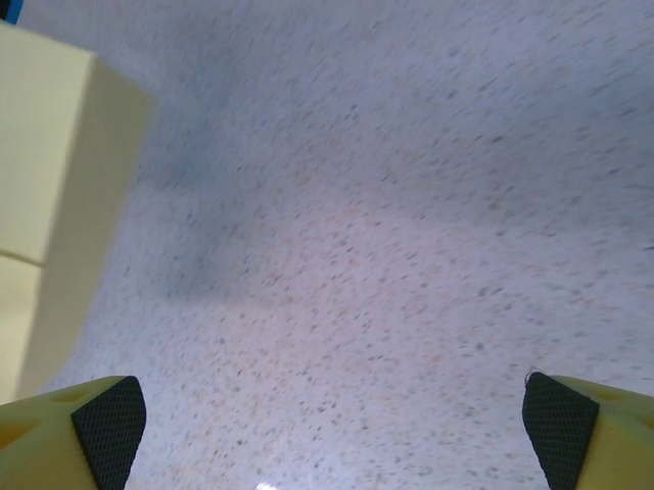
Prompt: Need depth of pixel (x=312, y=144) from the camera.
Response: 12.3 inches

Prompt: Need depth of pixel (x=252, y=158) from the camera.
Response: 13.3 inches

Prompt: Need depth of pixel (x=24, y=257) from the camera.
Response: 6.9 inches

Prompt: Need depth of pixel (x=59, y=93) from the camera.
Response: 6.6 inches

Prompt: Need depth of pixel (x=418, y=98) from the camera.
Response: 11.0 inches

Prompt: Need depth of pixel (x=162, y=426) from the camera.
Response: 12.6 inches

